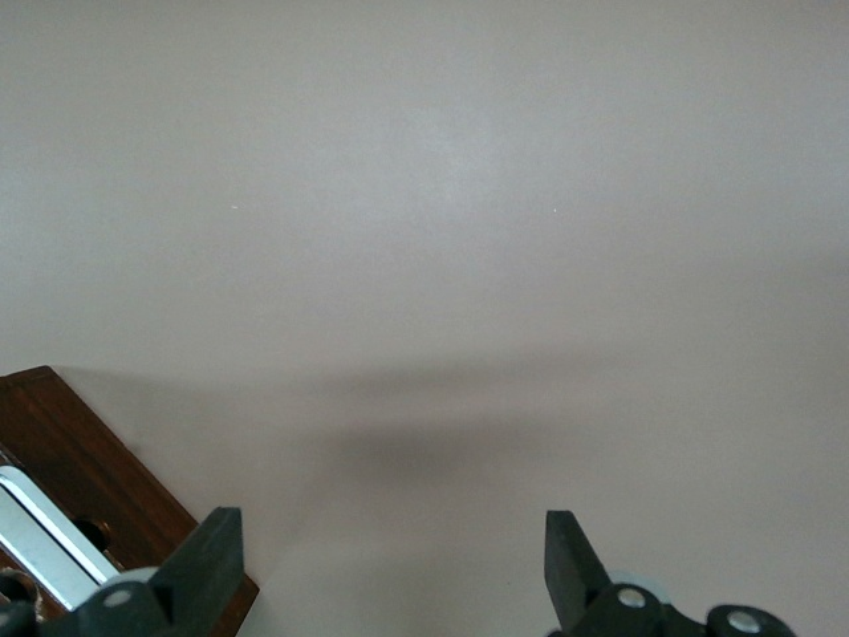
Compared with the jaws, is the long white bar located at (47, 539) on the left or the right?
left
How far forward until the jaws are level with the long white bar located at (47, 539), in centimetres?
23.7 cm
